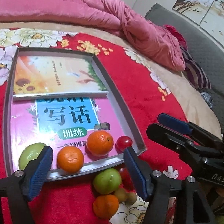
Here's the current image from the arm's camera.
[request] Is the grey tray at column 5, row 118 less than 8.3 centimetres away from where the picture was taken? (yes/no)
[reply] No
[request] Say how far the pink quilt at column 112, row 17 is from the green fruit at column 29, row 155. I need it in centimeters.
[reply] That's roughly 84 centimetres.
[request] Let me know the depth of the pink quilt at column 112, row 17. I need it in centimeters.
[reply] 63 centimetres or so.
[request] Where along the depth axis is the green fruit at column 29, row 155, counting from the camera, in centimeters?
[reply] I'd estimate 12 centimetres.
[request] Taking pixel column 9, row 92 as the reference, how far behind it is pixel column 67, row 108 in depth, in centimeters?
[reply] The gap is 6 centimetres.
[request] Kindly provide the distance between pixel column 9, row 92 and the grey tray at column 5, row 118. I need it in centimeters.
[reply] I'd say 6 centimetres.
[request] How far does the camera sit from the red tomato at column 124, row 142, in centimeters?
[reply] 22 centimetres or so.
